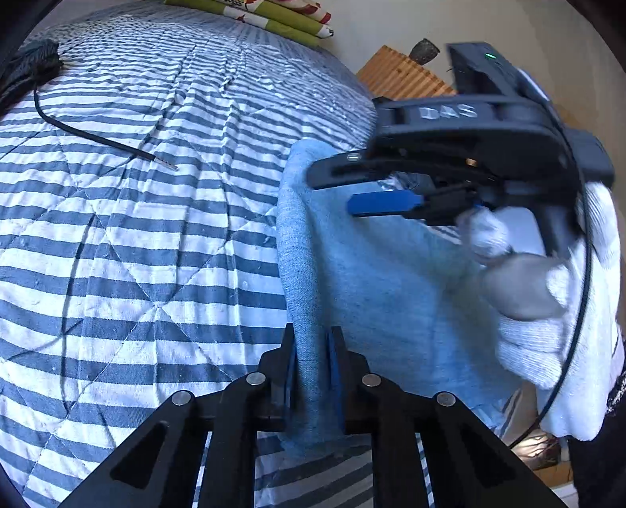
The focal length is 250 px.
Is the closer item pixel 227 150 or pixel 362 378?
pixel 362 378

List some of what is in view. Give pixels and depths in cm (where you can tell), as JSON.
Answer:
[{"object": "black cable", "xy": [91, 136]}, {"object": "blue-and-white striped quilt", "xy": [132, 234], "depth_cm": 11.6}, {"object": "light blue pants", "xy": [375, 282], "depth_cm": 17.0}]

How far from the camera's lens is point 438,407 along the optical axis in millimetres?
59

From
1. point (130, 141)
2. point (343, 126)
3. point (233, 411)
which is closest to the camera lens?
point (233, 411)

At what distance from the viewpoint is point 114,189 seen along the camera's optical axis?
0.388ft

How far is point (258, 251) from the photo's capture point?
163mm

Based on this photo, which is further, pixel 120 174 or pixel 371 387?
pixel 120 174

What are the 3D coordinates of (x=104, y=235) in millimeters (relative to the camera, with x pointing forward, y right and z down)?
(104, -121, -13)

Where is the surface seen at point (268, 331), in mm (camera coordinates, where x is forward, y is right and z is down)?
(138, -26, 46)

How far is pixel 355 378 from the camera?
3.15 inches

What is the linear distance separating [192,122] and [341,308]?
0.697ft

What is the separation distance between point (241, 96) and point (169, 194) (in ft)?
0.68

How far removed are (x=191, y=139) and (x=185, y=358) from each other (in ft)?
0.58

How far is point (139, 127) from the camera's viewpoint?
0.15 metres

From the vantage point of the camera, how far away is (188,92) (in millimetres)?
213

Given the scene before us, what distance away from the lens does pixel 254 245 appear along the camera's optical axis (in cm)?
16.3

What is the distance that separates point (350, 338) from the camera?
143 mm

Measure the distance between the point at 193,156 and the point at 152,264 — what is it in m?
0.10
